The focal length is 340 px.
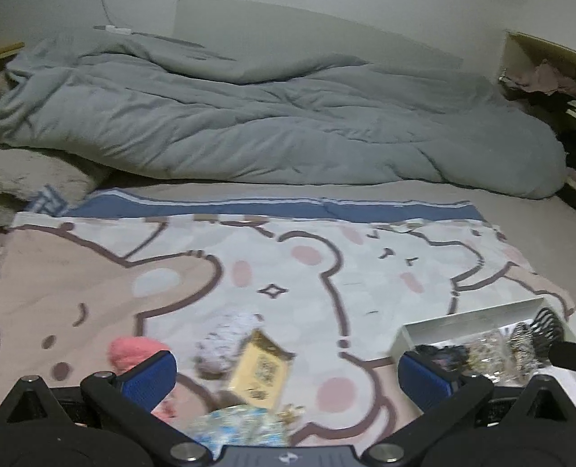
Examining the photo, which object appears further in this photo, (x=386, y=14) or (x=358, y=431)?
(x=386, y=14)

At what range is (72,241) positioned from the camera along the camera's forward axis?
42.8 centimetres

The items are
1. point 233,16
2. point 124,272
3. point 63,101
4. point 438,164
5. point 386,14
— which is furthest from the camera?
point 386,14

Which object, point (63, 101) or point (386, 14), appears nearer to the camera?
point (63, 101)

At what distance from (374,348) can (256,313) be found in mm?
151

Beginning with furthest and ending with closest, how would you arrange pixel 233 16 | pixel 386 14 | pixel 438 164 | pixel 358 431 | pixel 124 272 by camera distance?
1. pixel 386 14
2. pixel 233 16
3. pixel 438 164
4. pixel 124 272
5. pixel 358 431

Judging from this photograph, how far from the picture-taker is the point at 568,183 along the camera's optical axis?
0.994 meters

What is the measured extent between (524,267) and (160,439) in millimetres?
723

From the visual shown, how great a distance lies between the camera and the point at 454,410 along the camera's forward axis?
6.8cm

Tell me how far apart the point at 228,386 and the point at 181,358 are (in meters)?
0.089

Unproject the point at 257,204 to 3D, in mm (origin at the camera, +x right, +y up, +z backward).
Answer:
(-55, 53, -609)

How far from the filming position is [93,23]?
2.743 ft

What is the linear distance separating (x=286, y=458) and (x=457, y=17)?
5.281ft

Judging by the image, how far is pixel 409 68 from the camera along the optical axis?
3.373 feet

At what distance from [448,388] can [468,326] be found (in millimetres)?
372

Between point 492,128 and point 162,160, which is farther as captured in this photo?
point 492,128

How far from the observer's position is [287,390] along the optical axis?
0.319 metres

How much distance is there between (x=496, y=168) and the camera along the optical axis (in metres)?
0.900

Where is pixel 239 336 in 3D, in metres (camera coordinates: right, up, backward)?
(-0.050, -0.104, -0.329)

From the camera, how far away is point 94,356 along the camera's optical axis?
31.1cm

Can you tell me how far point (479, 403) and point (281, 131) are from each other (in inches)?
28.09

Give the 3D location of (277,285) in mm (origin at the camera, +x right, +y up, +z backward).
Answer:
(-13, -69, -444)

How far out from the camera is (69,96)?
0.507 m
